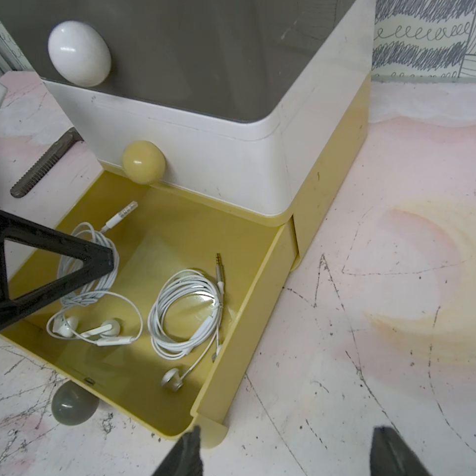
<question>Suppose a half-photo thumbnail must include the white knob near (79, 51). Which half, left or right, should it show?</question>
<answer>left</answer>
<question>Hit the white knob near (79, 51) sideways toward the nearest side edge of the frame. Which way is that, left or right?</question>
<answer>left</answer>
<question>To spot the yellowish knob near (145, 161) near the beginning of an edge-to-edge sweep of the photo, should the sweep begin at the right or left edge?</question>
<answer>left</answer>
